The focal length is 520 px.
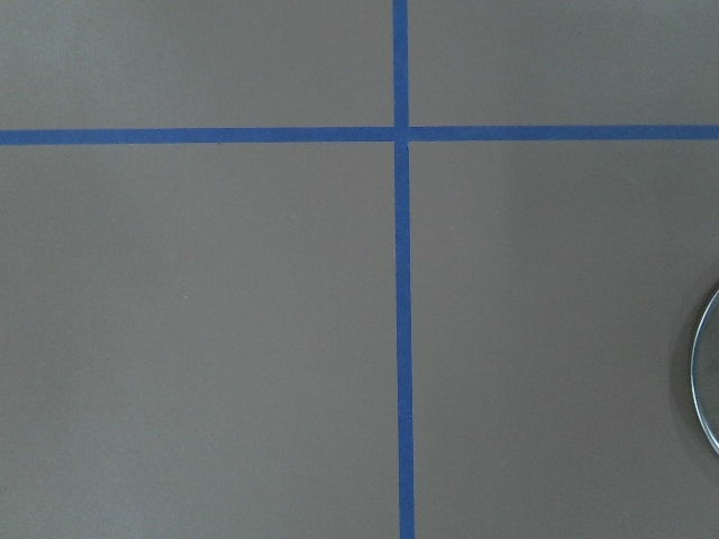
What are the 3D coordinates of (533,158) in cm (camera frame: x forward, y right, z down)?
(35.6, 11.8, -7.7)

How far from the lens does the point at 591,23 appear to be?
357mm

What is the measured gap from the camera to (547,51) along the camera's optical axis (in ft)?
1.170

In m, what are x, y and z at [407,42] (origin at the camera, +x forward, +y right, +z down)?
(0.355, 0.033, -0.157)

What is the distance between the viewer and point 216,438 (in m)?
0.351

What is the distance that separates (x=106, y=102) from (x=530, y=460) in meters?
0.376

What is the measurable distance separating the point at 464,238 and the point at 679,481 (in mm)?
222

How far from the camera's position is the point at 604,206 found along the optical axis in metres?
0.356

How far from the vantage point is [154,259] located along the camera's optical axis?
0.351 metres

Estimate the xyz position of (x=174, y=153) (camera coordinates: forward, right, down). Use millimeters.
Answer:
(352, -125, -80)

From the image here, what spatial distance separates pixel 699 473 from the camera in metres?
0.355

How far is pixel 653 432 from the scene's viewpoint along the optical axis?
355 millimetres

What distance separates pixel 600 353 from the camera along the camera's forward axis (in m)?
0.355

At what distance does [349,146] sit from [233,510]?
0.258m

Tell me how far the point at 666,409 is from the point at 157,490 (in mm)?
349

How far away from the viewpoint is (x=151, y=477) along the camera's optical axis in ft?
1.148

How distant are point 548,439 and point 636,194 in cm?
17.8

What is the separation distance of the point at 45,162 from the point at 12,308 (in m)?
0.101
